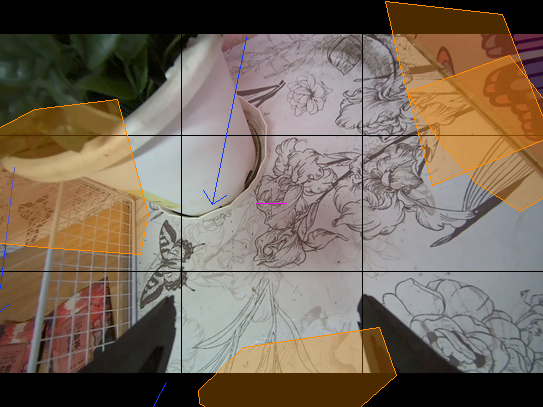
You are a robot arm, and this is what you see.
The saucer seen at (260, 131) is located 19.4 cm from the end effector's fingertips.
